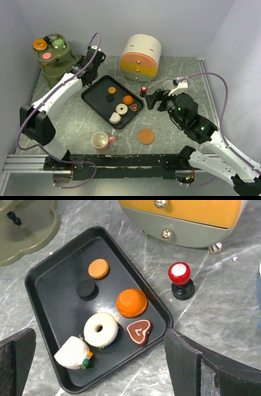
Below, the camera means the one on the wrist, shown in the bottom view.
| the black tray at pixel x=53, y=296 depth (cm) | 54.6 |
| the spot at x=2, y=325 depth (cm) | 55.4 |
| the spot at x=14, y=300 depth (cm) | 58.0 |
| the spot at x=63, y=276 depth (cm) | 56.4 |
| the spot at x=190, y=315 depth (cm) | 43.2 |
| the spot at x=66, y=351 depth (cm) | 42.6 |
